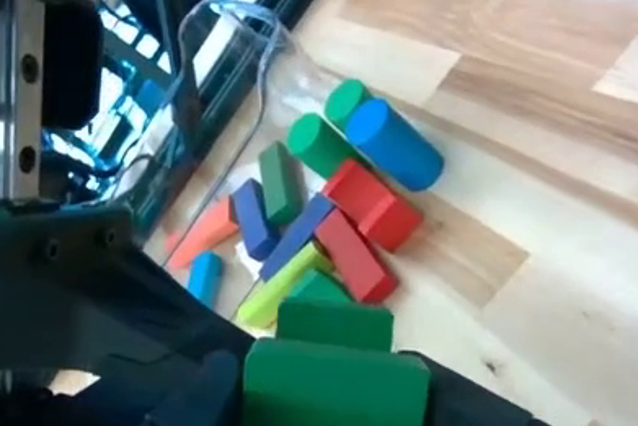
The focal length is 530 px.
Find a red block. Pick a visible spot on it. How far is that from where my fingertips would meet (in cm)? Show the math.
Where the fingertips would meet: at (318, 380), depth ≈ 11.0 cm
Red block: at (371, 283), depth ≈ 31.6 cm
Ahead = object depth − fingertip depth = 31.6 − 11.0 = 20.6 cm
Right of the fingertips ≈ 5.0 cm
Down from the fingertips ≈ -2.2 cm
Straight-line distance = √(ahead² + right² + down²) = √(20.6² + 5.0² + (-2.2)²) = 21.3 cm
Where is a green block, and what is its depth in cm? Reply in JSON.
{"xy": [335, 399], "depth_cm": 8.7}
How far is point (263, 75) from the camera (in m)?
0.536
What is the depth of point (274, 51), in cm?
52.4
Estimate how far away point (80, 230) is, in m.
0.126
